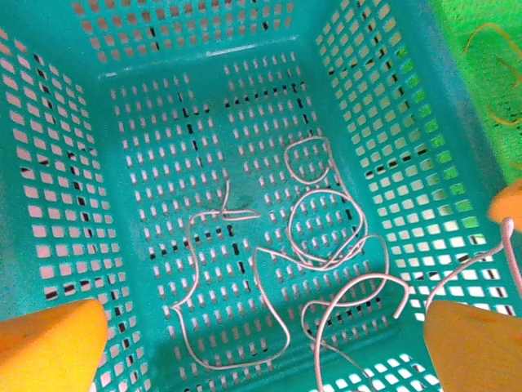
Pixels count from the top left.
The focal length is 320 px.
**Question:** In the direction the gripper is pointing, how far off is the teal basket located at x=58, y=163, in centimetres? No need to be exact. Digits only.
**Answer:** 11

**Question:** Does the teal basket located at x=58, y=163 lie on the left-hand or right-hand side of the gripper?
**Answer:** left

